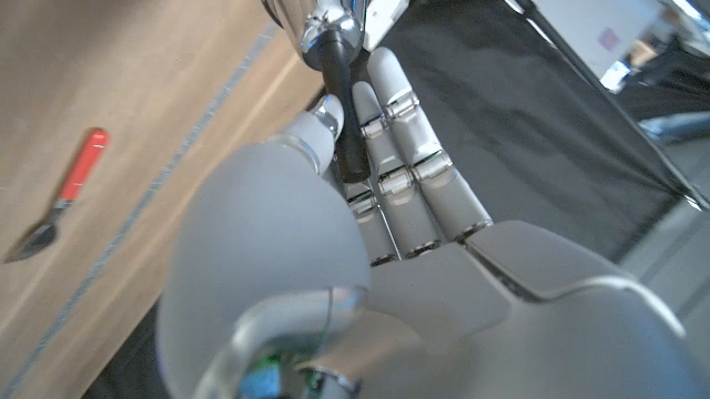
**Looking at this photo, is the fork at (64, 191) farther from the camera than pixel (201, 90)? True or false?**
false

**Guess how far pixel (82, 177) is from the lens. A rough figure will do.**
28 cm

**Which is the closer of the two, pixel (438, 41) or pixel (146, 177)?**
pixel (146, 177)

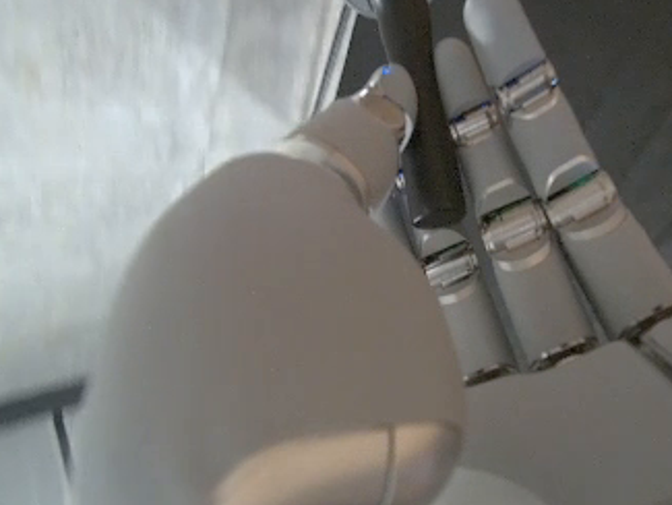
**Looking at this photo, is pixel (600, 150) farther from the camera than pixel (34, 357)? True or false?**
false

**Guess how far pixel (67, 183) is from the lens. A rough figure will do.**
106 cm

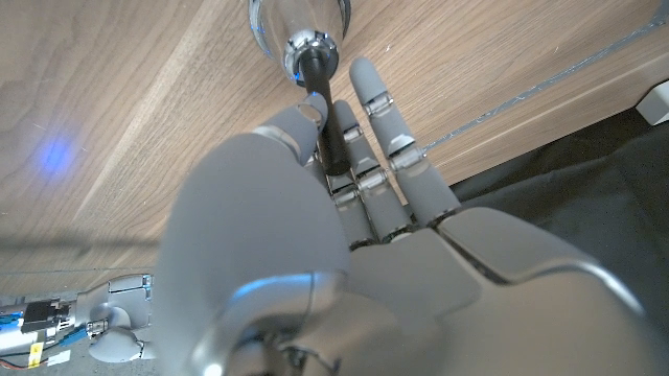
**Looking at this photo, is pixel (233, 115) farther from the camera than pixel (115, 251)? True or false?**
false

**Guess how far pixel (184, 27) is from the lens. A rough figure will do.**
16 cm

